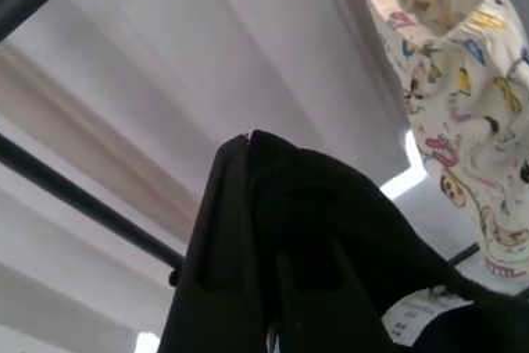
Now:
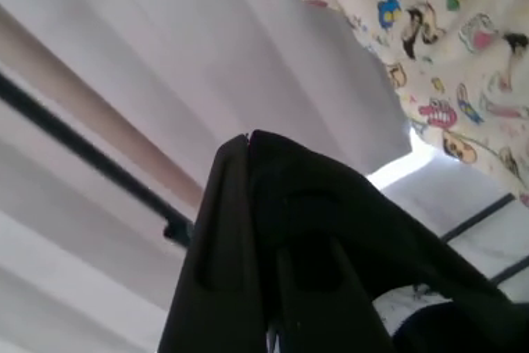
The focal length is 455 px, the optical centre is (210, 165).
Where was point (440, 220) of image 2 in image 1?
[446, 242]
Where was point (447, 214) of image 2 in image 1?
[453, 237]
